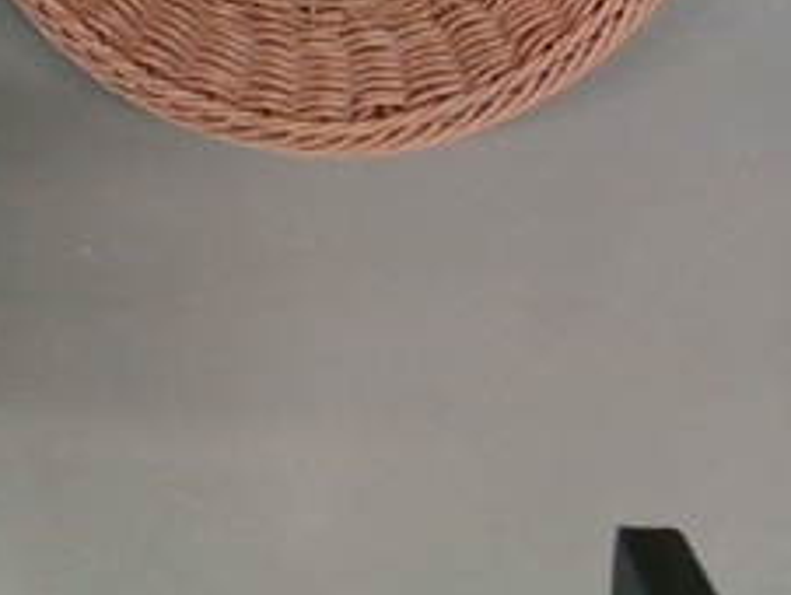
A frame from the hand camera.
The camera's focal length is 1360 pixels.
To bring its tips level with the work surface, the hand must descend 0.41 m.
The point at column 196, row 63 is 0.04 m above the work surface.
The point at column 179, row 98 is 0.05 m above the work surface.
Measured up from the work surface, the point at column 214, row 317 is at 0.00 m.
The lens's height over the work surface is 0.54 m.
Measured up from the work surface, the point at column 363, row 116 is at 0.05 m.
